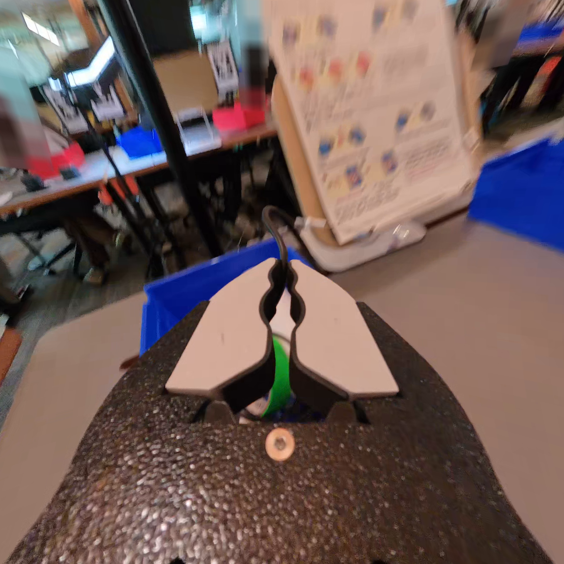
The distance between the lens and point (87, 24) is 357.3 centimeters.
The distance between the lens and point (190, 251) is 193.1 centimeters.
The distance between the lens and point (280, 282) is 12.3 centimeters.
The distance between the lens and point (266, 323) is 8.4 centimeters.
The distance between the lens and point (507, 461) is 21.9 centimeters.
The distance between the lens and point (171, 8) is 103.6 centimeters.
